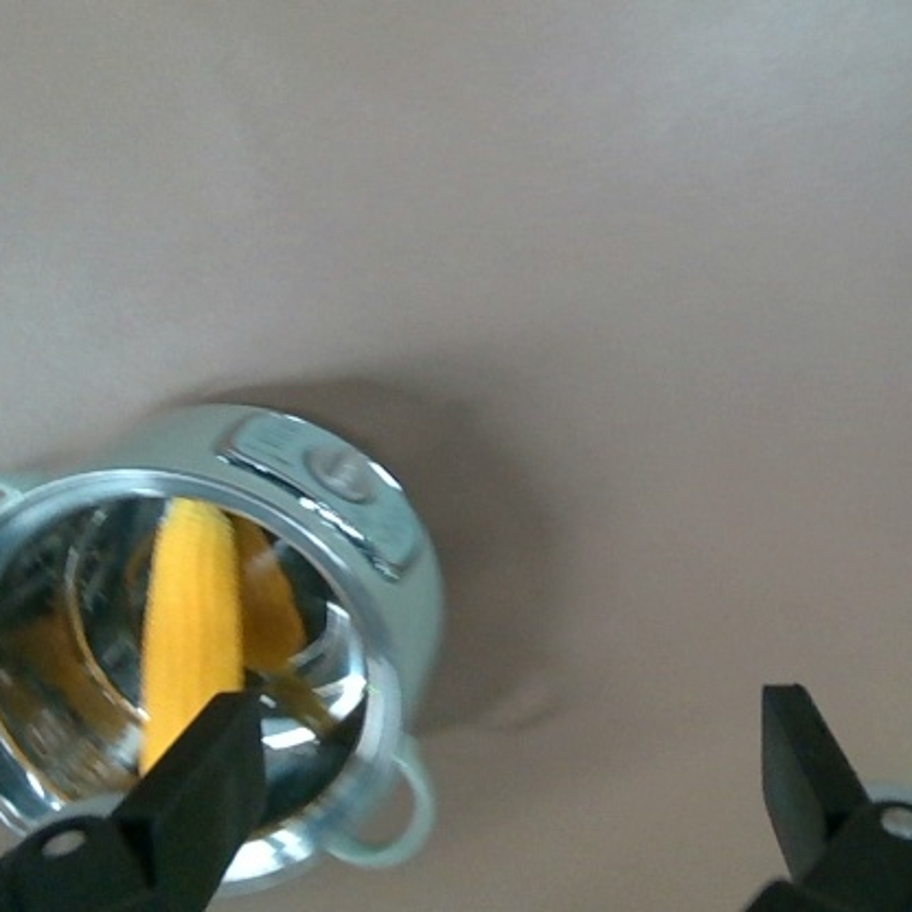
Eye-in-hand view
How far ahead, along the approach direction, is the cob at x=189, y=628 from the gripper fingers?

Around 28.7 cm.

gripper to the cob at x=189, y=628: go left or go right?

Left.

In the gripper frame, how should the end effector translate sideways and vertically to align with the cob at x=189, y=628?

Left: 19.5 cm and down: 10.4 cm.

